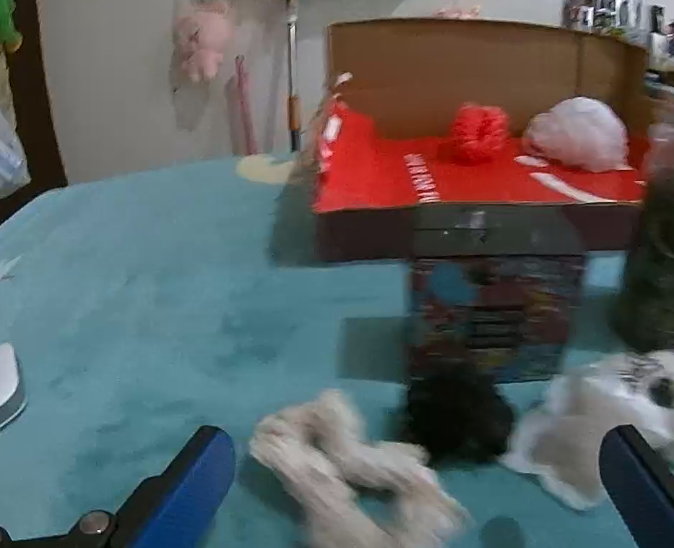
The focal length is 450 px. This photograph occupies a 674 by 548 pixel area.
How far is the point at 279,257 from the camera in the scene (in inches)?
11.37

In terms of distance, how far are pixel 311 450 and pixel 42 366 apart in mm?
187

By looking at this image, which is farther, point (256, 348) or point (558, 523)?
point (256, 348)

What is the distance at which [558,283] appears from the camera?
0.486 feet

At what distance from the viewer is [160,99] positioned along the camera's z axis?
1318 millimetres

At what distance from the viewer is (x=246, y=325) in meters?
0.23

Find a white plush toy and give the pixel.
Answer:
(618, 416)

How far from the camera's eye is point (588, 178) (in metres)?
0.36

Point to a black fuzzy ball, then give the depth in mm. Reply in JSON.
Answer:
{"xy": [459, 416], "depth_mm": 138}

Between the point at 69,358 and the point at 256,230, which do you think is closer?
the point at 69,358

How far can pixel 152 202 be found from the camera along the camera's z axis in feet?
1.33

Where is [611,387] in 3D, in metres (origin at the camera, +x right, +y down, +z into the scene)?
(0.105, 0.044, 0.143)

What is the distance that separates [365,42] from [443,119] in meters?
0.12

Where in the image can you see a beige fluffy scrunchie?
(357,488)

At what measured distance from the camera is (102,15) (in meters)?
1.15

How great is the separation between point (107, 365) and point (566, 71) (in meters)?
0.51

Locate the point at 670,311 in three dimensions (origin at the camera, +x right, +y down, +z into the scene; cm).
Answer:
(15.3, 1.6, 16.1)

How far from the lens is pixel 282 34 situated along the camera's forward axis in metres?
1.19

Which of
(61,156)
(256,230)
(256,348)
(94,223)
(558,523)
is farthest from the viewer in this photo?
(61,156)
